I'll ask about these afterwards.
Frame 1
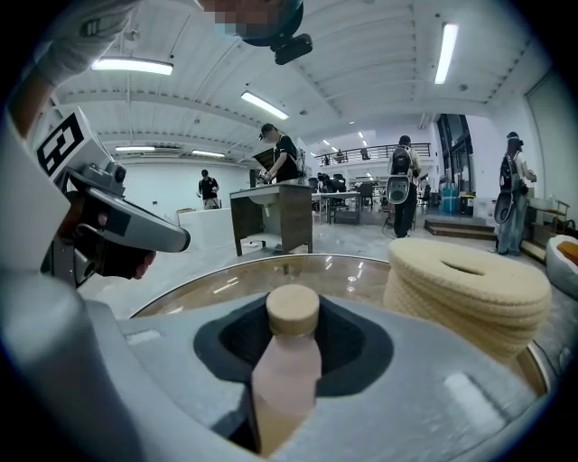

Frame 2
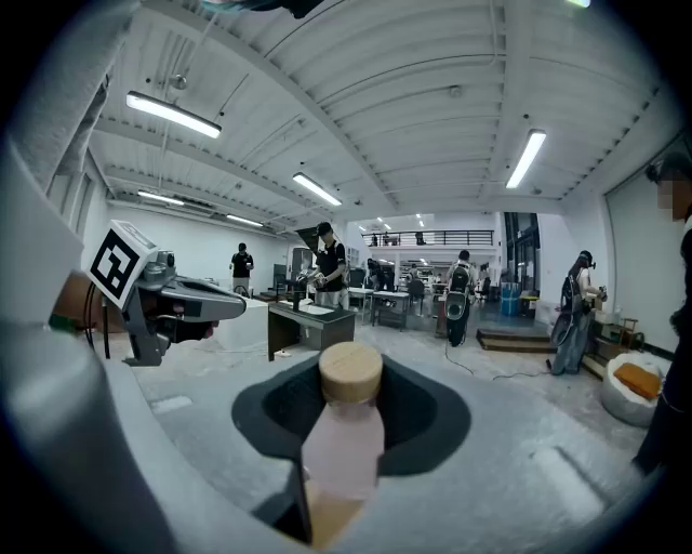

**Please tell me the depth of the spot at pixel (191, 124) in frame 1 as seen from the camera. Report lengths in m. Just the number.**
2.62

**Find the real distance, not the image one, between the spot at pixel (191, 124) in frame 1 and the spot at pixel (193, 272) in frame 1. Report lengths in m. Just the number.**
3.90

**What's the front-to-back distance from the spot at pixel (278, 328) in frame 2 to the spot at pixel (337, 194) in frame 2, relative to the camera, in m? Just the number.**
1.75

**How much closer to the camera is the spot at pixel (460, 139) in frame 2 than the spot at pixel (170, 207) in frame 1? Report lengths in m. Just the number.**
2.61

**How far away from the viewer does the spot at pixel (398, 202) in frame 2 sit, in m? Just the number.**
3.64

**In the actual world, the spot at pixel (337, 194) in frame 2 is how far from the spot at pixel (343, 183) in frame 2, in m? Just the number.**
0.48

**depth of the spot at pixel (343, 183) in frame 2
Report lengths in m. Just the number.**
2.97

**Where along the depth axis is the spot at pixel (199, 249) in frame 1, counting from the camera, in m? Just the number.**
1.91

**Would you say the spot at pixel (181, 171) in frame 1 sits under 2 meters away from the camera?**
No

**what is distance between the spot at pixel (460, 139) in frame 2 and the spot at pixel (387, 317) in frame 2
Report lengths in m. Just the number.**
3.63

